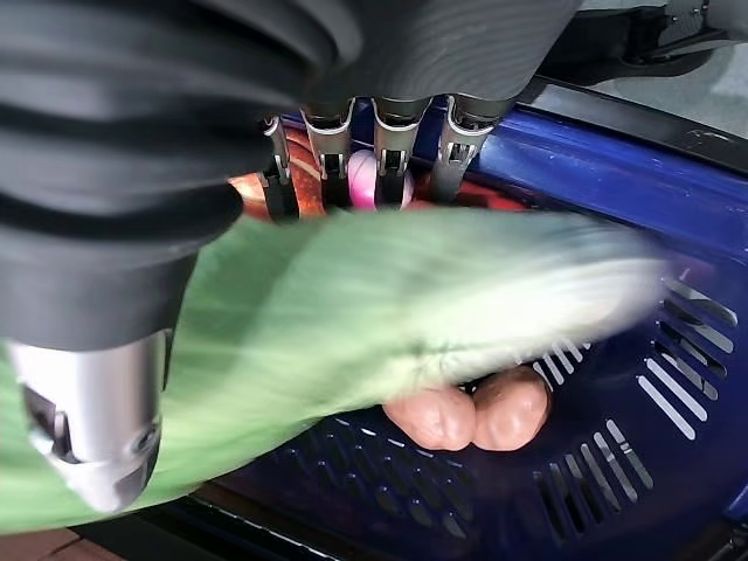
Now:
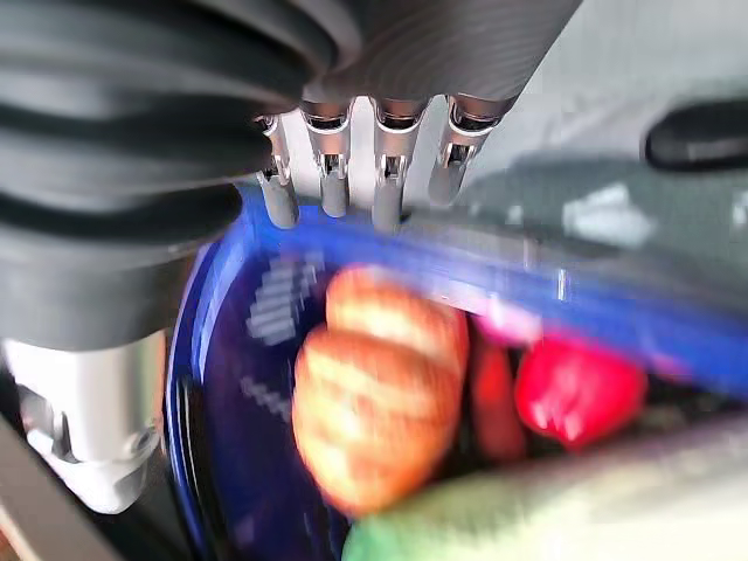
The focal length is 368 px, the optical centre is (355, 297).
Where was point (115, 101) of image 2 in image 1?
on the gripper
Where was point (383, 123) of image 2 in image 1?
on the gripper
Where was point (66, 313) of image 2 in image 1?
on the gripper
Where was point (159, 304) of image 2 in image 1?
on the gripper
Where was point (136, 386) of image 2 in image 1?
on the gripper
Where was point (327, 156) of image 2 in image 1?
on the gripper
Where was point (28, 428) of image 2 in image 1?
on the gripper
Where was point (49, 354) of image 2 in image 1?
on the gripper
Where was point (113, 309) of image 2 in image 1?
on the gripper
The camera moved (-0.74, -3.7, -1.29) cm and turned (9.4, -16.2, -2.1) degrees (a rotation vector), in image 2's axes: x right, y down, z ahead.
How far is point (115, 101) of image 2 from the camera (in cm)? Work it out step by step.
Match in image 1: it moves with the camera, so can't triangulate
Depth by eye ≈ 3.9 cm
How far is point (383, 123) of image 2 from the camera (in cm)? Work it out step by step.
Match in image 1: it moves with the camera, so can't triangulate
Depth by eye ≈ 13.8 cm
